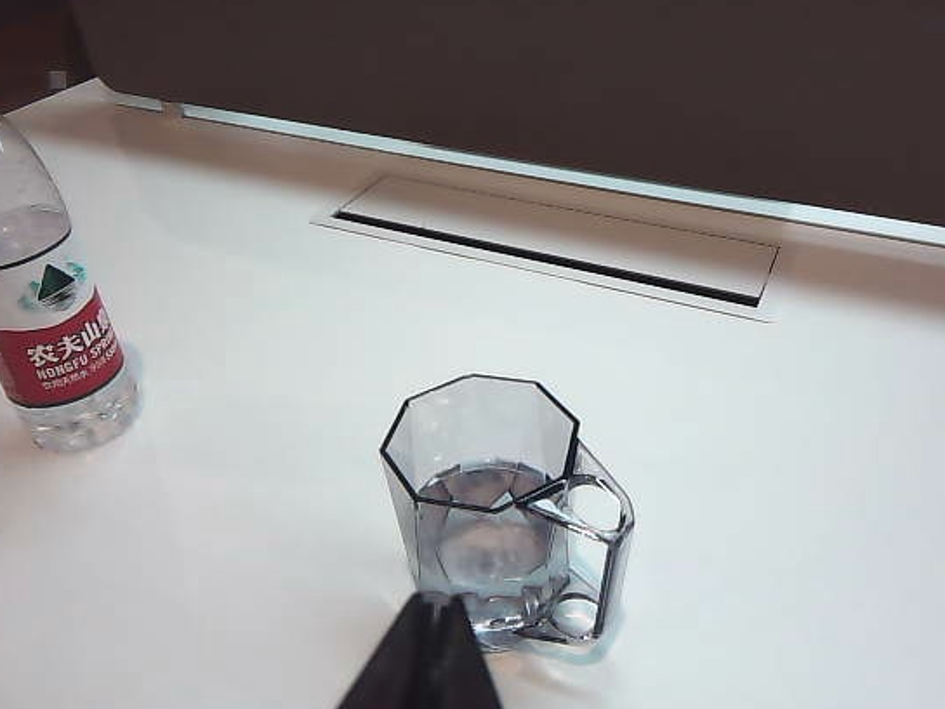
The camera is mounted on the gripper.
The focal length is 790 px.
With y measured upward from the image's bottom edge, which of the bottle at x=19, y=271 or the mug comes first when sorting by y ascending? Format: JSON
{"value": "the mug"}
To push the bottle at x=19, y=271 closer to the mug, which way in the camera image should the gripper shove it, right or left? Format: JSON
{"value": "right"}
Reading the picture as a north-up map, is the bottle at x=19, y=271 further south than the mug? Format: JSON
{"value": "no"}
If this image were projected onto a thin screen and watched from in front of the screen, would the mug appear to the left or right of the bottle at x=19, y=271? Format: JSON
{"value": "right"}
